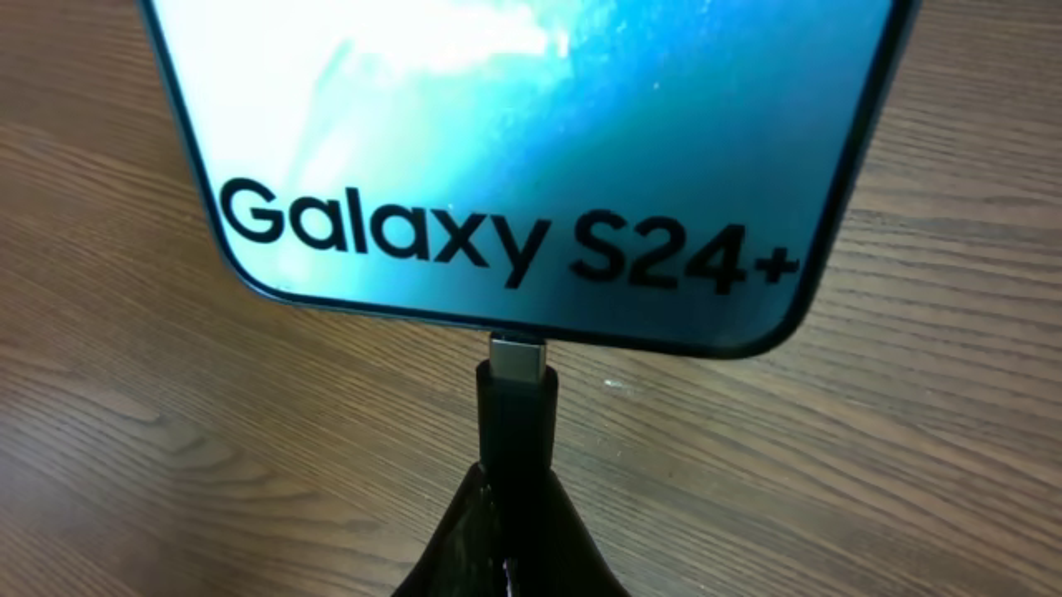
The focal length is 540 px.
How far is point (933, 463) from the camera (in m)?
0.259
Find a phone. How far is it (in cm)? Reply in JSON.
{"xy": [551, 168], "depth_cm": 5.7}
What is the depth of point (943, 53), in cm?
26.9
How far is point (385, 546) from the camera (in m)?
0.331
